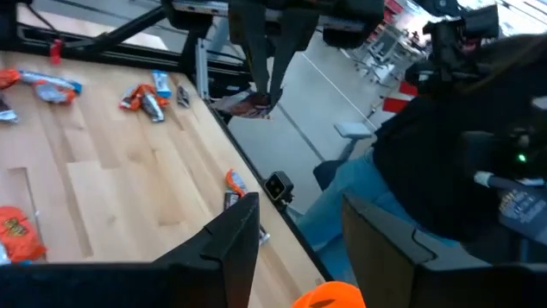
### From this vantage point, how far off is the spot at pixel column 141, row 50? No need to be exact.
~69 centimetres.

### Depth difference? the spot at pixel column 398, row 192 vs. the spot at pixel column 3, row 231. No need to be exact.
~51 centimetres.

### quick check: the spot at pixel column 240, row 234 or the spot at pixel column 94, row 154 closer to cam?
The spot at pixel column 240, row 234.

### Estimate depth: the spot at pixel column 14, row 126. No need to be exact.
~41 centimetres.

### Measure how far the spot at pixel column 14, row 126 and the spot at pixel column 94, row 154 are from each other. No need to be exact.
~11 centimetres.

